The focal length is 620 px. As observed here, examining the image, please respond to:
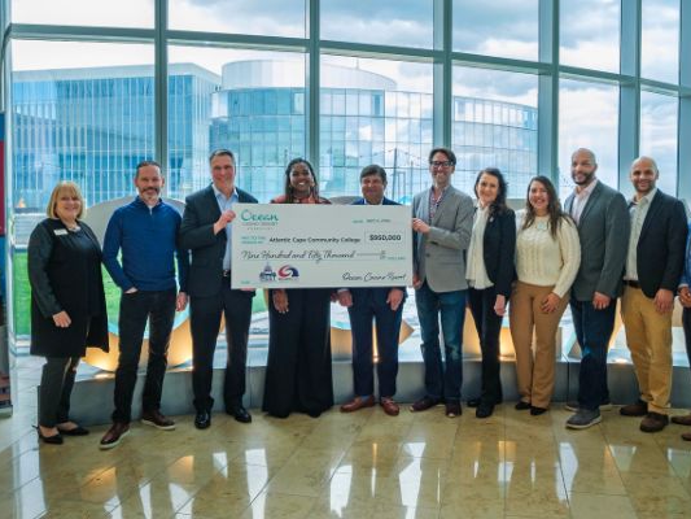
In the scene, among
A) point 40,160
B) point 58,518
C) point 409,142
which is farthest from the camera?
point 409,142

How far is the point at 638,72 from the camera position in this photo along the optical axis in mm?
6140

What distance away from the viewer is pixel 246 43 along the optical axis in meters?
4.62

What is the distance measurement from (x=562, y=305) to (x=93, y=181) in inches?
131

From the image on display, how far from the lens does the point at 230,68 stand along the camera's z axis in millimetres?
4720

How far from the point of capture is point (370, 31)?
4.99 metres

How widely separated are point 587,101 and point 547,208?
2.93 meters

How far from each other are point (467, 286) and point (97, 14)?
3153 millimetres

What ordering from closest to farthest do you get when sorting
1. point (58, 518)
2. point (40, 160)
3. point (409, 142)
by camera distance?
point (58, 518), point (40, 160), point (409, 142)

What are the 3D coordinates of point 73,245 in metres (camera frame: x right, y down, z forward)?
(-1.38, -0.07, 3.09)

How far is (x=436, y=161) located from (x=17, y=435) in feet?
9.22

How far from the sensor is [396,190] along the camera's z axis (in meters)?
5.28

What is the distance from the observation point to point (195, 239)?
332 centimetres

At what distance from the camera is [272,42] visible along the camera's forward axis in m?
4.65

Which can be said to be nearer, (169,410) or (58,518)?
(58,518)

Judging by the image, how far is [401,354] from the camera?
4.24 meters

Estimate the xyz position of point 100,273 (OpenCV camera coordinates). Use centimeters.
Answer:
(-131, 7, 327)

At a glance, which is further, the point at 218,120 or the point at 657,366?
the point at 218,120

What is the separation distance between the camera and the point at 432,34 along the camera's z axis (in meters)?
5.27

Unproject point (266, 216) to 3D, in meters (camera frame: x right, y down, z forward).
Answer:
(-0.45, -0.24, 3.47)

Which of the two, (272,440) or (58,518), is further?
(272,440)

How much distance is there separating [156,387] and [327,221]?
4.47 ft

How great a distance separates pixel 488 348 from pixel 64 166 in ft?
10.6
